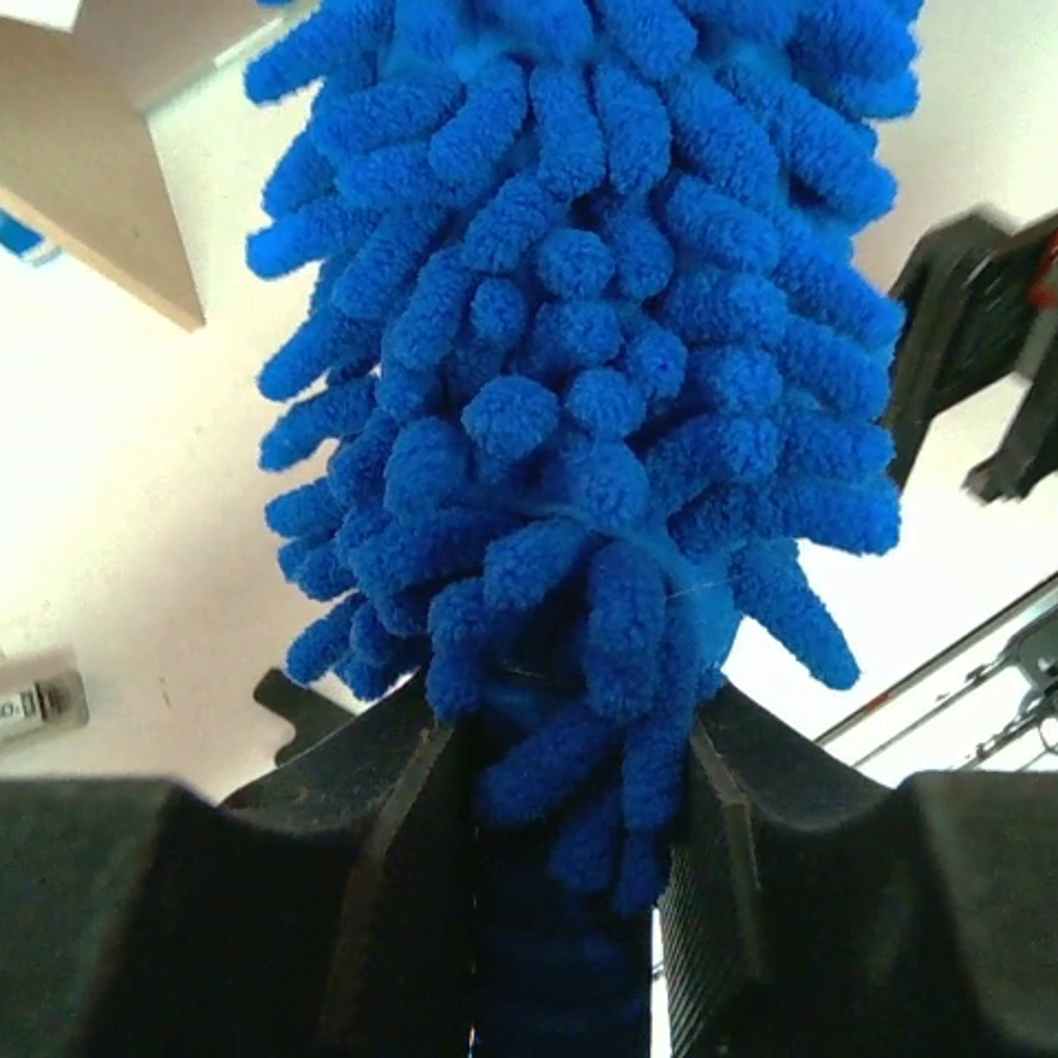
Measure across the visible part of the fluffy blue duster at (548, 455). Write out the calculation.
Actual span ≈ 8.9 cm
Edge pixels: (263, 455), (889, 455)
Span in pixels = 889 − 263 = 626 px
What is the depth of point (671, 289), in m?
0.103
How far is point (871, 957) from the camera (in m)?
0.046
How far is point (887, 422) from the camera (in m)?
0.237
